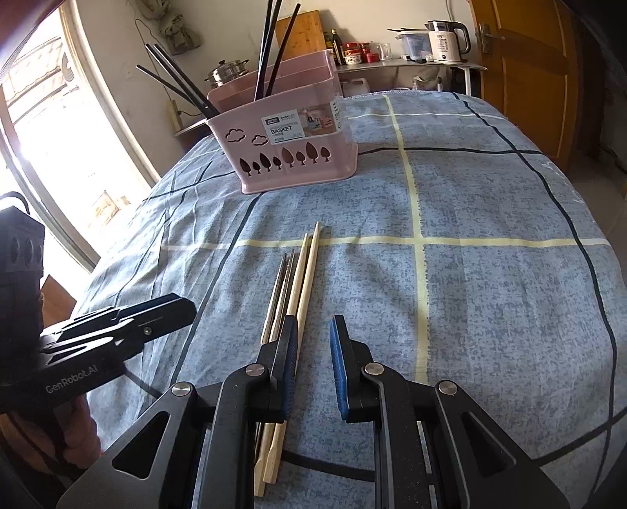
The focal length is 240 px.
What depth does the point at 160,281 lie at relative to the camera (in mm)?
230

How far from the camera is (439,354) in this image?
0.374 feet

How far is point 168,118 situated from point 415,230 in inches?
66.30

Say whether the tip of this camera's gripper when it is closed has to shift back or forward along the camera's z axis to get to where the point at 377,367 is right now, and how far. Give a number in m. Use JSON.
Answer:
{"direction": "back", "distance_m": 0.051}

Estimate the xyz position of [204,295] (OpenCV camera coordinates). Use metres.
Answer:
(-0.095, 0.028, 0.198)

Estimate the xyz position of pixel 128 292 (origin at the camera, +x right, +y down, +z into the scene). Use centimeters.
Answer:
(-23.0, 3.7, 23.7)

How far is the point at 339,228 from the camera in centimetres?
19.8

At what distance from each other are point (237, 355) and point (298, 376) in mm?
48

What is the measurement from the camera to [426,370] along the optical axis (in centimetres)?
11.1

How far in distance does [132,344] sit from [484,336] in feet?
0.65

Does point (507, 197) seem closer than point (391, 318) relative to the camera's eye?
No

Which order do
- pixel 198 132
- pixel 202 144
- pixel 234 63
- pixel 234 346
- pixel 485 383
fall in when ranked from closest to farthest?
pixel 485 383 → pixel 234 346 → pixel 202 144 → pixel 234 63 → pixel 198 132

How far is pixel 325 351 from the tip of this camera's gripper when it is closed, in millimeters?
20

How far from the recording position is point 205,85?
1.34 m

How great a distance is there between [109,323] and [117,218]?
13.094 ft

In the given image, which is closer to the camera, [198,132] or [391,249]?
[391,249]

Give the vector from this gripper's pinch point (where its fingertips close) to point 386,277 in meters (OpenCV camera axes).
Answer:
(0.049, -0.027, 0.028)

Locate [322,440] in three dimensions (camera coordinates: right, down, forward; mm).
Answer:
(6, 95, 103)

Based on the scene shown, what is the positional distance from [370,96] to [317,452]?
598mm

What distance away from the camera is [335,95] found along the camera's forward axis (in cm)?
19.3

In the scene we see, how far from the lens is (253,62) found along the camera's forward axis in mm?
1201

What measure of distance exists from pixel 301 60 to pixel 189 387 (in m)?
0.33

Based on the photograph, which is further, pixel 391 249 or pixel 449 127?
pixel 449 127

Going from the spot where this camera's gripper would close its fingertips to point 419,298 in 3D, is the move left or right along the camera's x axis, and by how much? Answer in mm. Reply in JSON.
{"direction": "right", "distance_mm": 66}

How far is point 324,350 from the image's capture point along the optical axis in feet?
0.45

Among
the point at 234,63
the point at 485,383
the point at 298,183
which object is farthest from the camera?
the point at 234,63

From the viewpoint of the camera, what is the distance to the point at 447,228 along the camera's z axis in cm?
16.4
